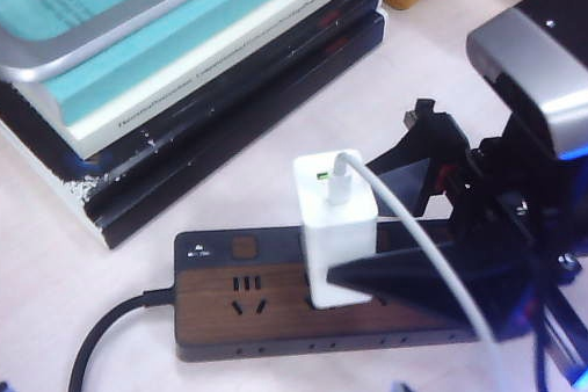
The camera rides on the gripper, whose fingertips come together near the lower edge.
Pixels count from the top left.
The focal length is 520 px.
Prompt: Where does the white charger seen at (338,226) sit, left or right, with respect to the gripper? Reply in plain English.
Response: That's right.

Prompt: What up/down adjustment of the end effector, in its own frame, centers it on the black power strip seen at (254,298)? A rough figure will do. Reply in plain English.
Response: Shift 129 mm down.

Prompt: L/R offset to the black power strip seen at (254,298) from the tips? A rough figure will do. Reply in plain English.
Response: 9 mm to the right, roughly.

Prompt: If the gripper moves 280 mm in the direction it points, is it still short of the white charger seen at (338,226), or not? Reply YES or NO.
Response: NO

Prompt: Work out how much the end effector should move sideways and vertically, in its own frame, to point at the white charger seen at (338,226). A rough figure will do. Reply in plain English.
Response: It's 45 mm to the right and 49 mm down.

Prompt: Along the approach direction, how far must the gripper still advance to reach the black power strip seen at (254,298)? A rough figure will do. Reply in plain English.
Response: Looks like 167 mm.

